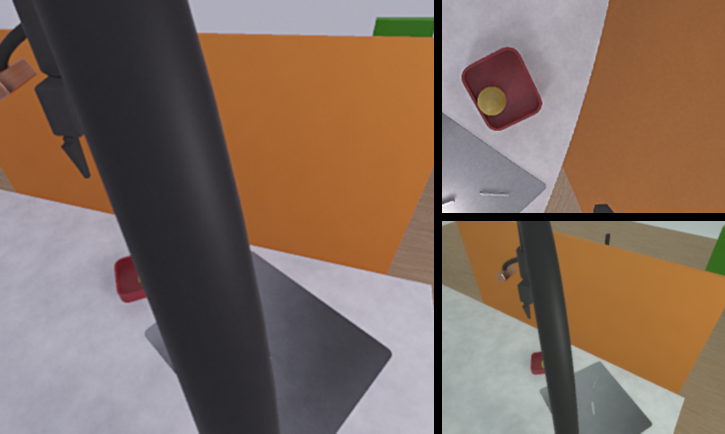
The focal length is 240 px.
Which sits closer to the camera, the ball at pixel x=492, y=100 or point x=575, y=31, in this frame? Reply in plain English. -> Of the ball at pixel x=492, y=100 and point x=575, y=31, the camera is closer to the ball at pixel x=492, y=100.
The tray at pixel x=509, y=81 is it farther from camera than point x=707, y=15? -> No.
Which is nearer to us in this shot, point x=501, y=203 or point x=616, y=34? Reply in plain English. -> Between point x=501, y=203 and point x=616, y=34, the lens is nearest to point x=501, y=203.
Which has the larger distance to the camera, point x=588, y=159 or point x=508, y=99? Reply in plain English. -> Between point x=508, y=99 and point x=588, y=159, the one that lies farther from the camera is point x=588, y=159.
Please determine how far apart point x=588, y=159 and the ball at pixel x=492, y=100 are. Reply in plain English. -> As the crow flies, point x=588, y=159 to the ball at pixel x=492, y=100 is 748 mm.
